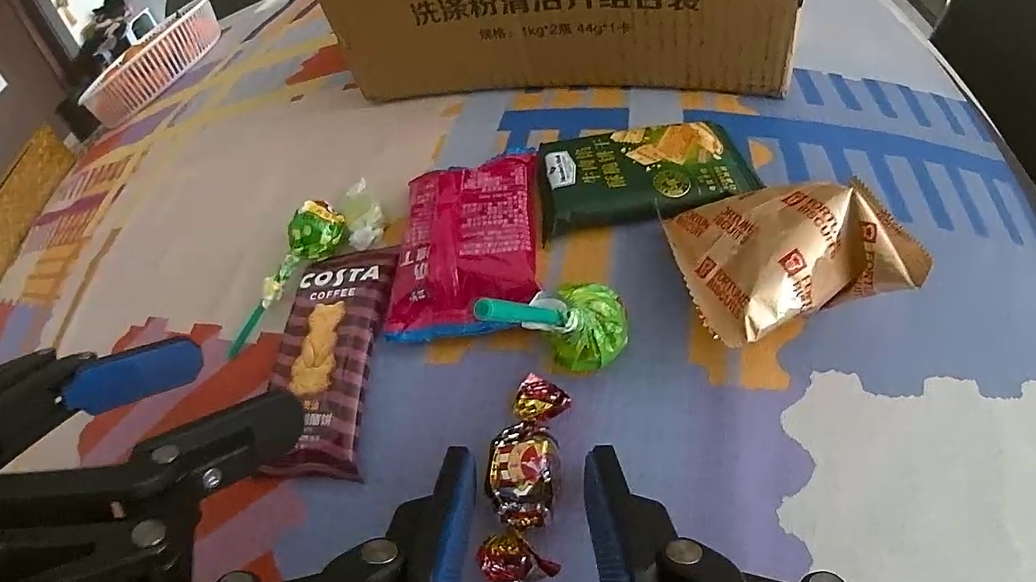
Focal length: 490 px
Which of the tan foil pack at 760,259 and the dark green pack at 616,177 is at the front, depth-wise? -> tan foil pack
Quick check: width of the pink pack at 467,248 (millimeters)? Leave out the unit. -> 47
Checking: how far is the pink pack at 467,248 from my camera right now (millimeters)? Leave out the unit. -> 157
